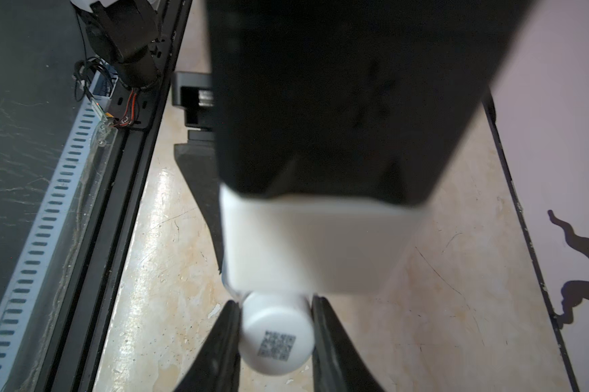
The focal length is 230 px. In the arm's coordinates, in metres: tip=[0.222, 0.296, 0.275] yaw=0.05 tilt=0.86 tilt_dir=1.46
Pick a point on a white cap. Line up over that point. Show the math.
White cap: pixel (276, 335)
Spot straight below the gripper: (275, 311)
Gap right in the picture ≈ 0.000 m
Gap up in the picture ≈ -0.007 m
Picture right, in the arm's axes = (cos(yaw), sin(yaw)) = (cos(0.05), sin(0.05)) = (0.999, 0.050)
Picture up, in the arm's axes = (-sin(yaw), cos(yaw)) = (-0.050, 0.999)
Move = gap right × picture right + gap up × picture up = 0.000 × (0.999, 0.050) + (-0.007) × (-0.050, 0.999) = (0.000, -0.007) m
Goal = tip + move = (0.222, 0.296) + (0.000, -0.007) = (0.222, 0.289) m
Distance to move = √(0.000² + (-0.007)²) = 0.007 m
Lined up before the move (within 0.02 m)? 0.007 < 0.02, so yes
